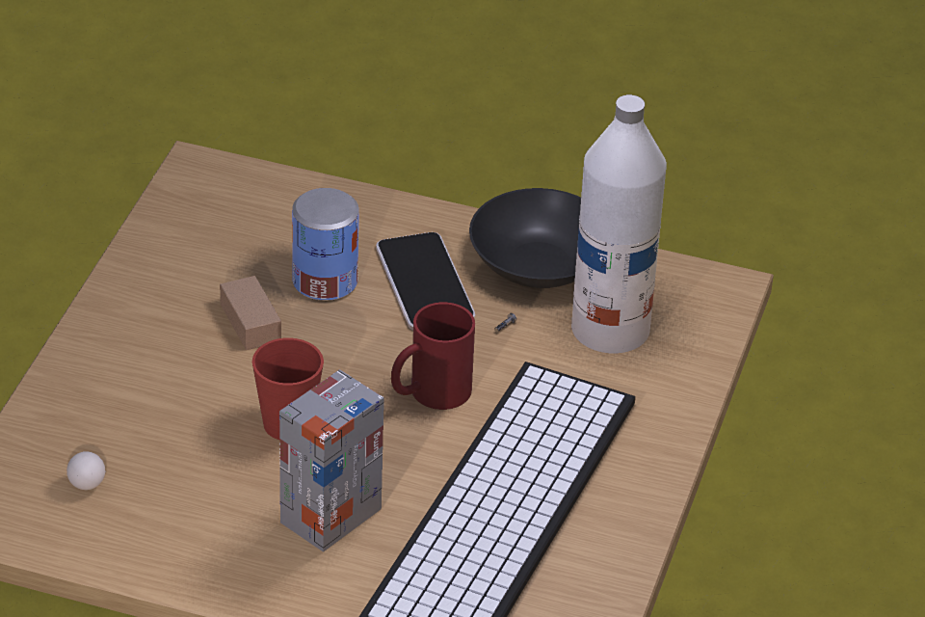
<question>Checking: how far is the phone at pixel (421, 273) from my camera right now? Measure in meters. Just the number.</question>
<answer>3.43</answer>
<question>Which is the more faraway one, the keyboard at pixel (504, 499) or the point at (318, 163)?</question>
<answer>point at (318, 163)</answer>
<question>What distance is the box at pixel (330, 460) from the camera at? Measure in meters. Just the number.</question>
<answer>3.02</answer>
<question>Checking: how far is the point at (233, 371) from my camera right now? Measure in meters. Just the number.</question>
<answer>3.30</answer>
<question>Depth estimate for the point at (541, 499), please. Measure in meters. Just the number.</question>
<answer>3.15</answer>
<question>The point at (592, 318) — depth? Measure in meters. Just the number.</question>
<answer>3.33</answer>
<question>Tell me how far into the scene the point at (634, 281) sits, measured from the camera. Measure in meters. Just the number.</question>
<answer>3.29</answer>
